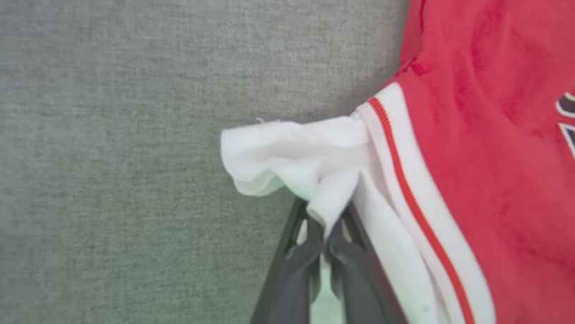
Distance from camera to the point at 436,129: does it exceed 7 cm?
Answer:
Yes
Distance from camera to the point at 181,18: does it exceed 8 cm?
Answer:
Yes
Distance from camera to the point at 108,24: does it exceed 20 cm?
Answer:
No
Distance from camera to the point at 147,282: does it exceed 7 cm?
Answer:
Yes
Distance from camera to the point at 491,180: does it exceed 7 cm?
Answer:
Yes
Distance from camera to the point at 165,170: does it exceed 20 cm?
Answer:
No
